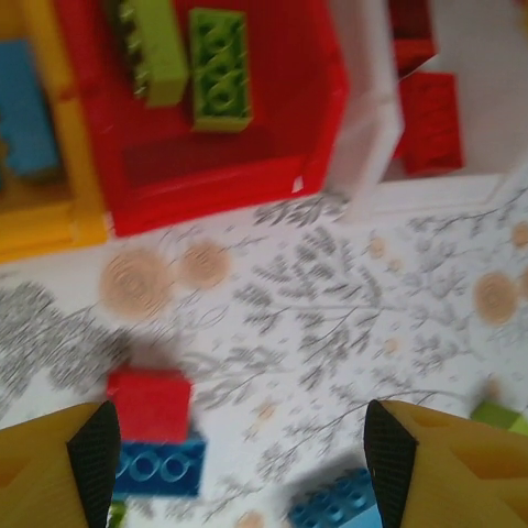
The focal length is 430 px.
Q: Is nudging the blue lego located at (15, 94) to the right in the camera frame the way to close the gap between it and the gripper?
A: Yes.
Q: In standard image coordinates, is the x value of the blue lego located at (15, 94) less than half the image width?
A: Yes.
